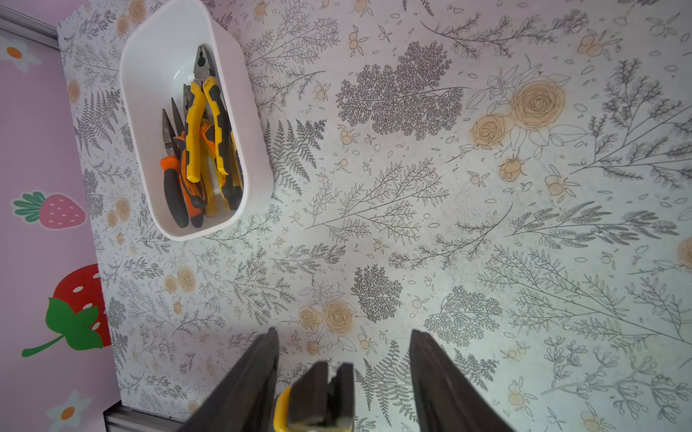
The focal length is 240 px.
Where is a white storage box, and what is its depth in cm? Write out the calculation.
Pixel: (157, 62)
Edges: (131, 131), (254, 101)
Span in the image = √((254 - 131)² + (131 - 101)²) = 127 px
Actual span ≈ 16.5 cm
Depth = focal length × actual span / span in the image = 240 × 16.5 / 127 = 31.2 cm
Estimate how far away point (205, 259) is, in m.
0.376
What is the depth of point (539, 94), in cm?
21.5
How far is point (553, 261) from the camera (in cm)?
22.1
